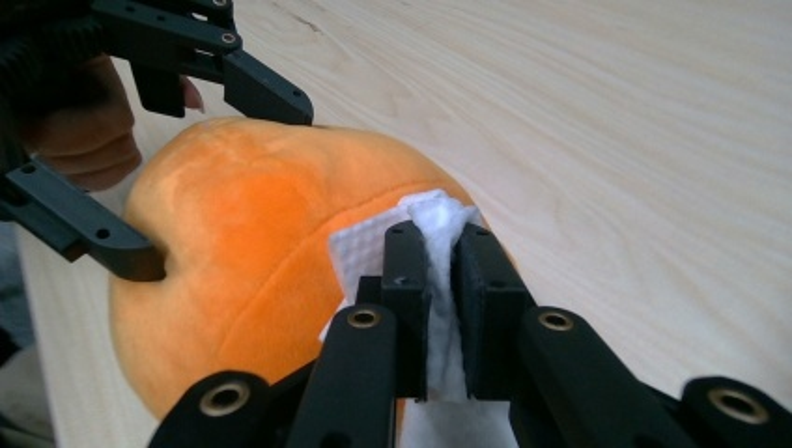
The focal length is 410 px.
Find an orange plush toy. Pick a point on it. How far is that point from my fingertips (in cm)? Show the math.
Where the fingertips would meet: pixel (427, 247), depth ≈ 11.2 cm
Orange plush toy: pixel (254, 185), depth ≈ 11.7 cm
Ahead = object depth − fingertip depth = 11.7 − 11.2 = 0.5 cm
Right of the fingertips ≈ -4.9 cm
Down from the fingertips ≈ -1.7 cm
Straight-line distance = √(ahead² + right² + down²) = √(0.5² + (-4.9)² + (-1.7)²) = 5.2 cm
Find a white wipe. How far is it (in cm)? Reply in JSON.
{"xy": [454, 420], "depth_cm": 8.0}
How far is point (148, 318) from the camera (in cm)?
11.4
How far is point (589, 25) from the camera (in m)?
0.314
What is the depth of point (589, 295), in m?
0.181
